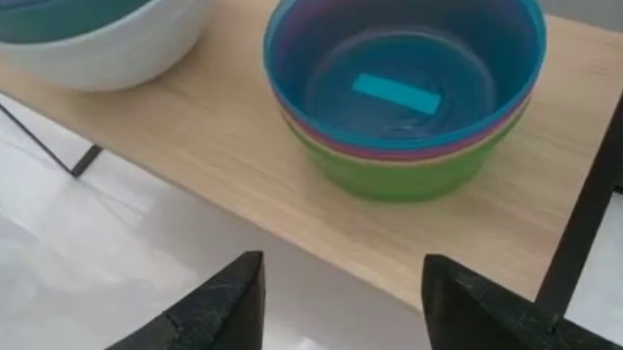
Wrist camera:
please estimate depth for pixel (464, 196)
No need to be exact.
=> 26 centimetres
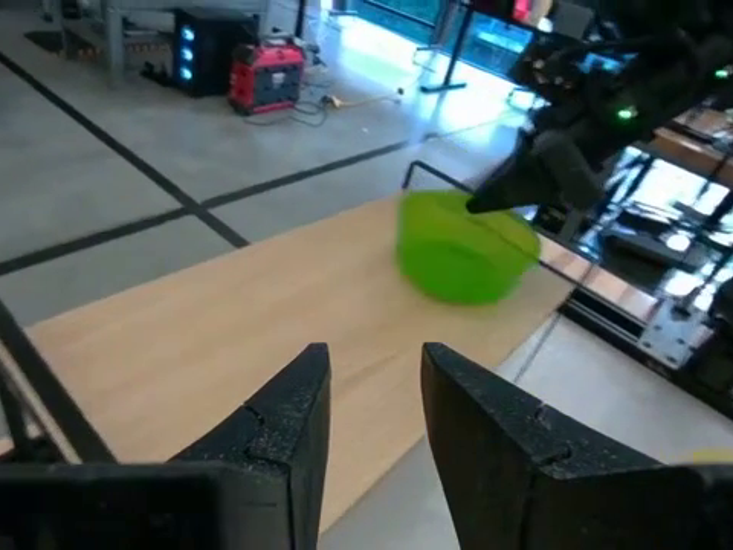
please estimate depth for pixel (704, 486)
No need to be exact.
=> 4 centimetres
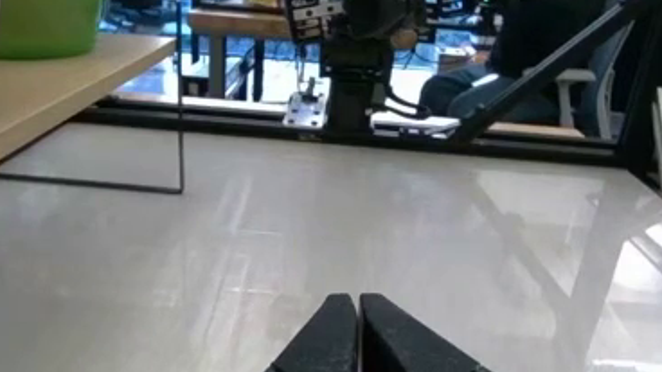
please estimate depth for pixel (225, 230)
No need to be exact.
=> 52 centimetres
